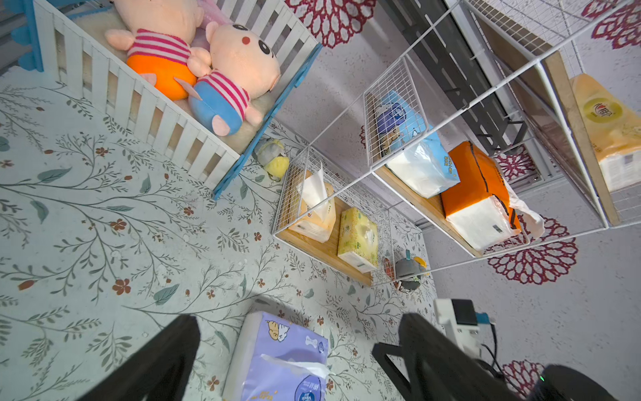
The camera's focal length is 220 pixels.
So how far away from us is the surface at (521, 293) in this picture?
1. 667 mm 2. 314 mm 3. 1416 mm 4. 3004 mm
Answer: 1
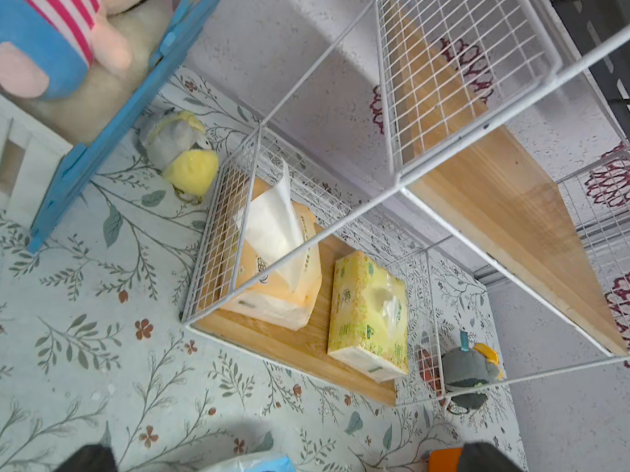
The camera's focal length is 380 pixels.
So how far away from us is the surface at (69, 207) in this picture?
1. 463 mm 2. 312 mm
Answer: 2
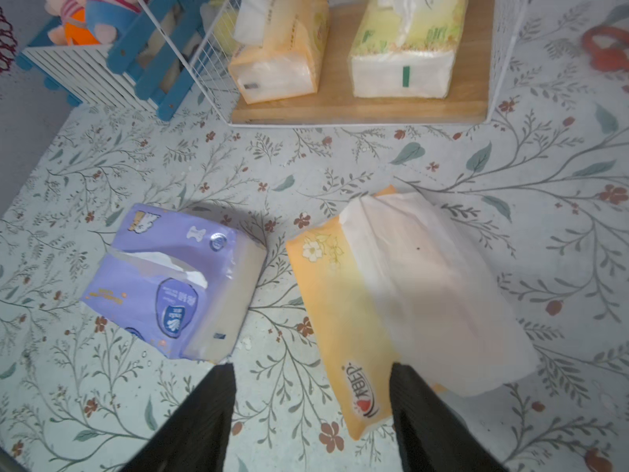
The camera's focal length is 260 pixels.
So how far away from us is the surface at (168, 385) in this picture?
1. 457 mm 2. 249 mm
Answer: 2
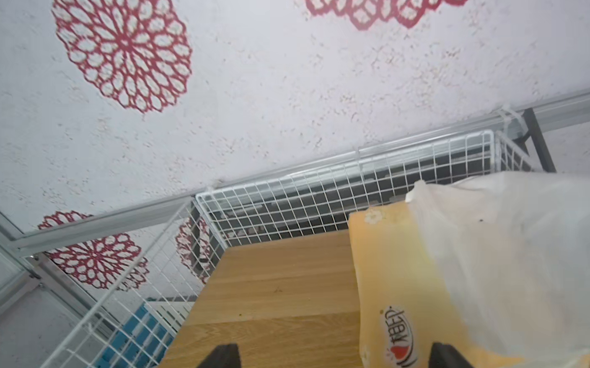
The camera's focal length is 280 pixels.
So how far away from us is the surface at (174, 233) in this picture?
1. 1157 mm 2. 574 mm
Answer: 2
